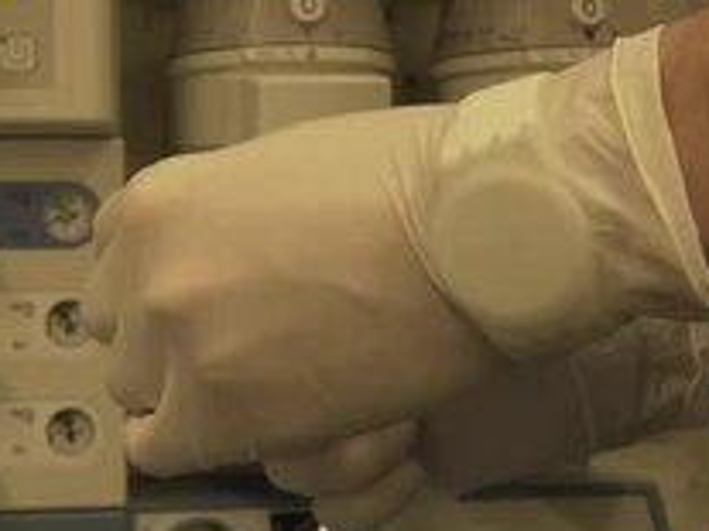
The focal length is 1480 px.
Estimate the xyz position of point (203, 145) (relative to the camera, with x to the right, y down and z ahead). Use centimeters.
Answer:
(-10, -8, 94)

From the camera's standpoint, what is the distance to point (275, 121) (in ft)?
3.02

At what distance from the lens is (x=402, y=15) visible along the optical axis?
1138mm

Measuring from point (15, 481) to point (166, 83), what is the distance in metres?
0.35

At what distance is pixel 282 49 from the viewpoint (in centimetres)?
92

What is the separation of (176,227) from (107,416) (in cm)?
29

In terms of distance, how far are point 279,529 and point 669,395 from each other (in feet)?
0.82

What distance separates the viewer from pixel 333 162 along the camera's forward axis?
62 centimetres

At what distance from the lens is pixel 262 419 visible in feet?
2.08

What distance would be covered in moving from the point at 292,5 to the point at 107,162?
0.49ft

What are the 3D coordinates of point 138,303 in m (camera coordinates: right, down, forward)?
(-0.10, 0.02, 0.66)

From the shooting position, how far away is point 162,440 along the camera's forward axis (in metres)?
0.70

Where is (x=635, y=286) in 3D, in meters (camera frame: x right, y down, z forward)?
(0.10, 0.01, 0.55)

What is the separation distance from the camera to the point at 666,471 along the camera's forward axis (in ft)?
4.61

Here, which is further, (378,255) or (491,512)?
(491,512)

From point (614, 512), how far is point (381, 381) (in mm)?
452

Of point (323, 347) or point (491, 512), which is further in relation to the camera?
point (491, 512)

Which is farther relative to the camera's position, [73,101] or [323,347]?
[73,101]

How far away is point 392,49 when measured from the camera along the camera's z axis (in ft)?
3.37

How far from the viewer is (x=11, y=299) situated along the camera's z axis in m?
0.88

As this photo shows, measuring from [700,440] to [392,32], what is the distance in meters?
0.53
